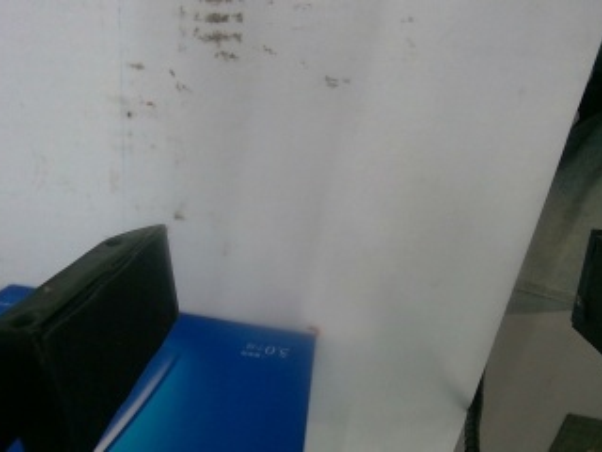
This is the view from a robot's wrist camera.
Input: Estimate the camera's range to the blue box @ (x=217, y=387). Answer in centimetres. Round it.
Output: 26 cm.
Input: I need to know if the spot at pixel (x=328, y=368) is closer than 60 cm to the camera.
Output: Yes.
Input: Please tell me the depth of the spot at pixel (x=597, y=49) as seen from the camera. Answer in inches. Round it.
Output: 9 in.
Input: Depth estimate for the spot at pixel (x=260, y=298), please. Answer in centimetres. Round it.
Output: 32 cm.
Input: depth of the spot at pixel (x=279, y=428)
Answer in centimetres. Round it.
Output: 24 cm.
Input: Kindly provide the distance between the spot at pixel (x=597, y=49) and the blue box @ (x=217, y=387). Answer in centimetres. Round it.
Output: 32 cm.
